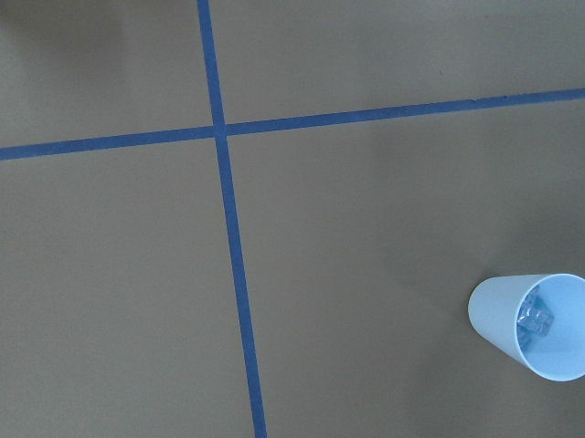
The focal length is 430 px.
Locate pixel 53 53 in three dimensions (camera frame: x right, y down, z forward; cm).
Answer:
(-19.7, -13.8, 34.8)

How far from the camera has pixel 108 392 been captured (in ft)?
1.134

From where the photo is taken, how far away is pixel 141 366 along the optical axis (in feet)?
1.146

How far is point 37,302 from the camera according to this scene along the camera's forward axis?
1.120 ft

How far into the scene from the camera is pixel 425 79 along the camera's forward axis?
38.6cm

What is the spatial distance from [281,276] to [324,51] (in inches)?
7.96

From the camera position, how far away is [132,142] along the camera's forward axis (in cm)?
35.3

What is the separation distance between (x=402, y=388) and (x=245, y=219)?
8.01 inches

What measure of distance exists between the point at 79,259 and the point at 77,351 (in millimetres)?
75

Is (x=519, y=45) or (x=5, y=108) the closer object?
(x=5, y=108)

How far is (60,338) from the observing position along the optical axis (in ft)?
1.123

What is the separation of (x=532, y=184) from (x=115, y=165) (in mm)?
373

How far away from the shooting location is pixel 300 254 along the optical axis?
0.368m

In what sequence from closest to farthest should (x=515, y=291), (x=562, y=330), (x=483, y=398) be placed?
1. (x=515, y=291)
2. (x=562, y=330)
3. (x=483, y=398)

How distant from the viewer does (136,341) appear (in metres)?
0.349

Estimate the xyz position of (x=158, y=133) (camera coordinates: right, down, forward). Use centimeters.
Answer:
(-11.3, -7.4, 35.6)

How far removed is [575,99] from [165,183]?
1.276ft

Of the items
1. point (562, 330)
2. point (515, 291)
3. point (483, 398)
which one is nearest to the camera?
point (515, 291)

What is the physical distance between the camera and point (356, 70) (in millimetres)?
379

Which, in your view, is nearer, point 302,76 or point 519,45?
point 302,76

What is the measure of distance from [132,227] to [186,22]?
0.592ft

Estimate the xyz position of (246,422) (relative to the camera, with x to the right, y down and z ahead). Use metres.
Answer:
(-0.039, 0.170, 0.358)

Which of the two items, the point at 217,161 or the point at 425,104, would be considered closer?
the point at 217,161
